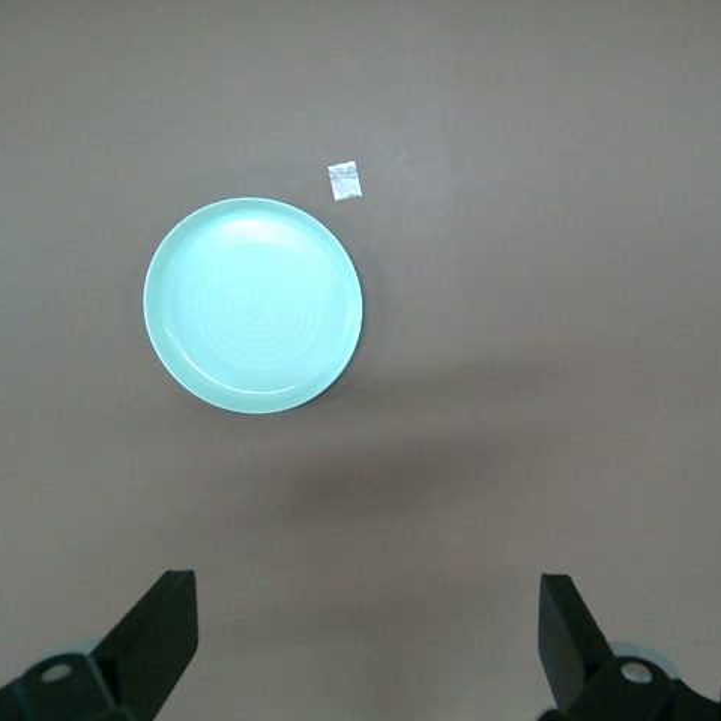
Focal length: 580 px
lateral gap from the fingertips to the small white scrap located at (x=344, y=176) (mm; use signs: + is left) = 44
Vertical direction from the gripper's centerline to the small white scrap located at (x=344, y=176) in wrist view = up
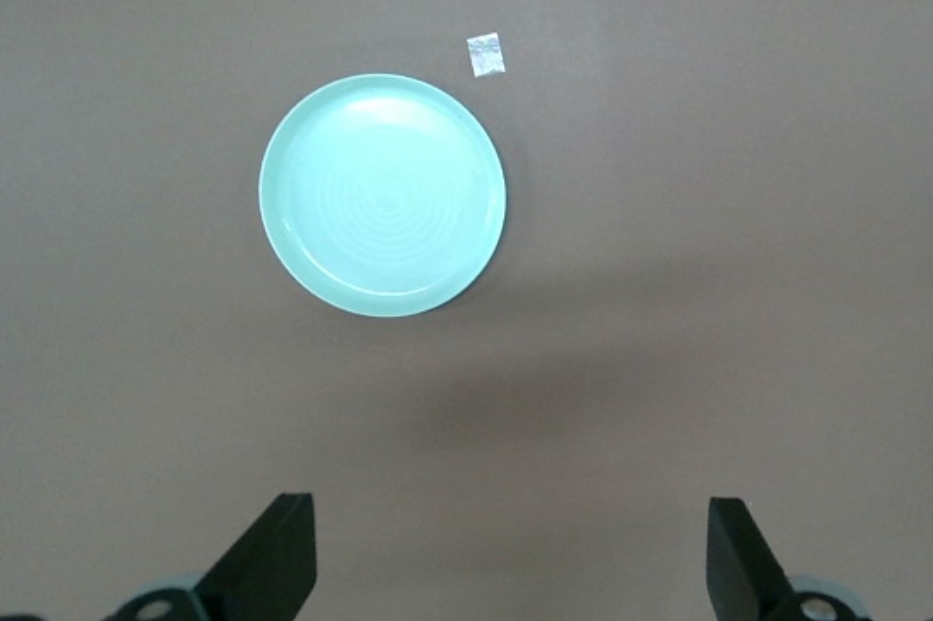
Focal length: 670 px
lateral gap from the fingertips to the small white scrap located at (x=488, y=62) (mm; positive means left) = 43
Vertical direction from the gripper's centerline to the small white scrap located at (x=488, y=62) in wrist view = up
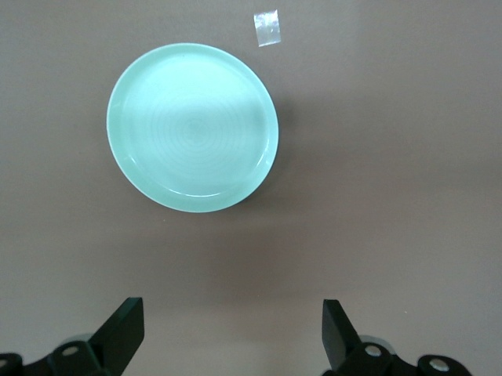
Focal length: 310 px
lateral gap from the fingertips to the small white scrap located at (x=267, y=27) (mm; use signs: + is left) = -25
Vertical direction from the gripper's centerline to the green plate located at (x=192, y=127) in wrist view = up
